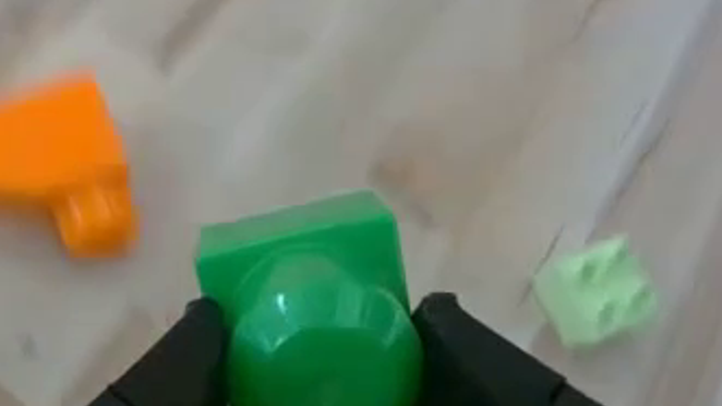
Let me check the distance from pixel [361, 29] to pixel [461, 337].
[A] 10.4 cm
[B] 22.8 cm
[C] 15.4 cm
[B] 22.8 cm
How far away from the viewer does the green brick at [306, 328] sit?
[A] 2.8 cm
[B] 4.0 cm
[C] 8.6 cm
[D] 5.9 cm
[C] 8.6 cm
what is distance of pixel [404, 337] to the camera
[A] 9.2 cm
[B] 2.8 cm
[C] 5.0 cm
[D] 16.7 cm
[A] 9.2 cm
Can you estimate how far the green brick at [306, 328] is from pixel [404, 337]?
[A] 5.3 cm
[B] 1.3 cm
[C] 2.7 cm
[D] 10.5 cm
[B] 1.3 cm
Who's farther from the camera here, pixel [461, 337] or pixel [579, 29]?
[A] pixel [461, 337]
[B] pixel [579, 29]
[B] pixel [579, 29]
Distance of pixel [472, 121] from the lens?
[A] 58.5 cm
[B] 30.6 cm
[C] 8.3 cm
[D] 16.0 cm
[B] 30.6 cm
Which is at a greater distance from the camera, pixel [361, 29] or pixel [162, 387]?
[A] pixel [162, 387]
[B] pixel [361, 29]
[B] pixel [361, 29]
